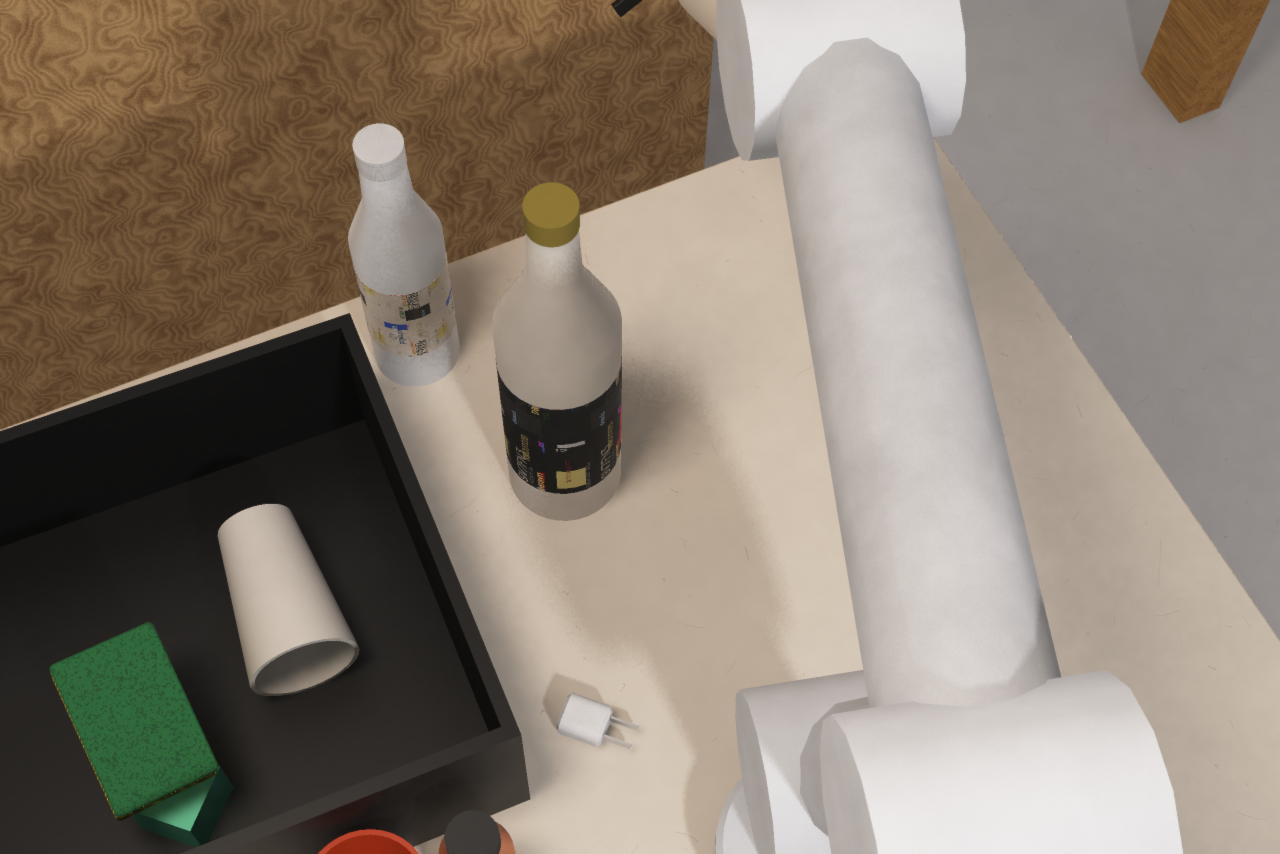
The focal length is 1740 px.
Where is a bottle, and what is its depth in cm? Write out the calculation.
Location: (401, 265)
Opposite edges: (353, 261), (444, 247)
Span in pixels = √((444 − 353)² + (261 − 247)²) = 92 px
Actual span ≈ 5.7 cm
Distance = focal length × actual span ÷ span in pixels = 1740 × 5.7 ÷ 92 = 107.8 cm
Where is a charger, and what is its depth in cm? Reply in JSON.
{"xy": [589, 721], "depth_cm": 107.5}
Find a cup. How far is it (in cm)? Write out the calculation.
Location: (282, 604)
Opposite edges: (230, 517), (314, 686)
Span in pixels = √((314 − 230)² + (686 − 517)²) = 189 px
Actual span ≈ 11.9 cm
Distance = focal length × actual span ÷ span in pixels = 1740 × 11.9 ÷ 189 = 109.6 cm
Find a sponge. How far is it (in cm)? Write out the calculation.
Location: (134, 720)
Opposite edges: (99, 643), (169, 797)
Span in pixels = √((169 − 99)² + (797 − 643)²) = 169 px
Actual span ≈ 9.7 cm
Distance = focal length × actual span ÷ span in pixels = 1740 × 9.7 ÷ 169 = 99.9 cm
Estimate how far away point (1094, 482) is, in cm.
118.1
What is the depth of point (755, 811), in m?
0.90
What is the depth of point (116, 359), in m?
1.73
